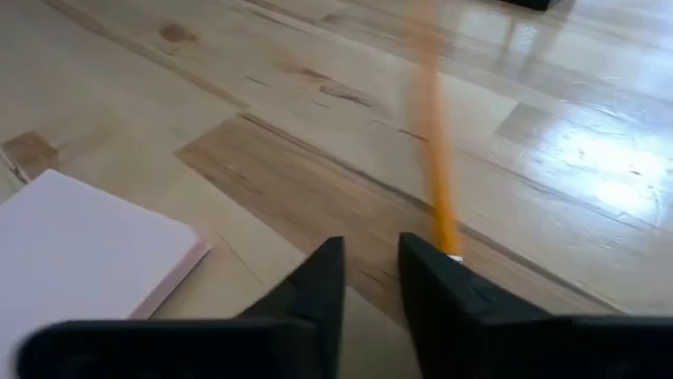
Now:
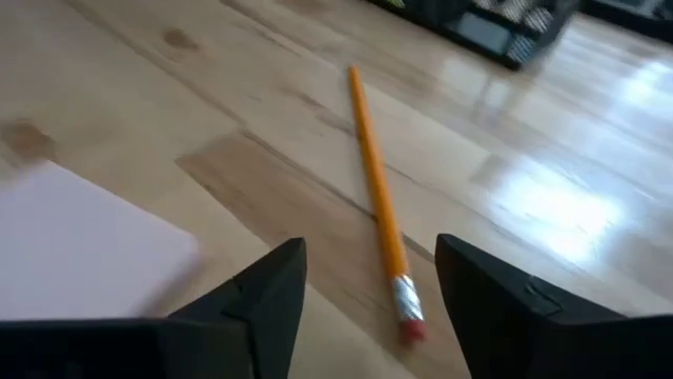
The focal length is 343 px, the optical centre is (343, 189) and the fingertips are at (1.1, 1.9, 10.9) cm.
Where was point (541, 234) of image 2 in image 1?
[585, 184]
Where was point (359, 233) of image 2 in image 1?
[375, 207]
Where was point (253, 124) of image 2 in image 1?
[254, 106]
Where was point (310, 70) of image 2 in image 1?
[312, 42]
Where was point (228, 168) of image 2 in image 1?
[229, 154]
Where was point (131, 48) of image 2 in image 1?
[128, 49]
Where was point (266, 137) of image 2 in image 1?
[267, 117]
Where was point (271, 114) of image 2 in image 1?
[272, 93]
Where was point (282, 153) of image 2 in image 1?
[285, 131]
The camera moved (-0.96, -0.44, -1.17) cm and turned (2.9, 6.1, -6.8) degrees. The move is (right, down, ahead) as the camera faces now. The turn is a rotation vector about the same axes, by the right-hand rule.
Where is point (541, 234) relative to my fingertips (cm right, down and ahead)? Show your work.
In image 1: (585, 184)
Lens distortion: small
Corrected for the turn = (585, 184) rotated by (-2.9, -6.1, 6.8) degrees = (533, 226)
Disparity in x = 533 − 541 = -8 px, too small to triangulate
Estimated depth ≈ 15.1 cm
Right of the camera = (x − centre x) × depth / focal length = (541 − 343) × 15.1 / 343 = 8.7 cm
Down from the camera = (y − centre y) × depth / focal length = (234 − 189) × 15.1 / 343 = 2.0 cm
From the fingertips = (right, down, depth) − fingertips = (8.7, 2.0, 15.1) − (1.1, 1.9, 10.9) = (7.6, 0.1, 4.2) cm
Would closing now pinch that exact spot? no
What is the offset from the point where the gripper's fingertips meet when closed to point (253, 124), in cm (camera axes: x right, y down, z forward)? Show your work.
In image 1: (254, 106)
Lens distortion: small
Corrected for the turn = (254, 106) rotated by (-2.9, -6.1, 6.8) degrees = (225, 109)
Disparity in x = 225 − 253 = -28 px
Pixels from centre = 225 − 343 = -118 px
Depth = (focal length × move right − pixels from centre × move ahead) / disparity = (343 × (-0.96) − (-118) × (-1.17)) / (-28) = (-329.28 − 138.06) / (-28) = -467.34 / (-28) = 16.7 cm
Right of the camera = (x − centre x) × depth / focal length = (253 − 343) × 16.7 / 343 = -4.4 cm
Down from the camera = (y − centre y) × depth / focal length = (124 − 189) × 16.7 / 343 = -3.2 cm
From the fingertips = (right, down, depth) − fingertips = (-4.4, -3.2, 16.7) − (1.1, 1.9, 10.9) = (-5.5, -5.1, 5.8) cm
Would closing now pinch that exact spot? no
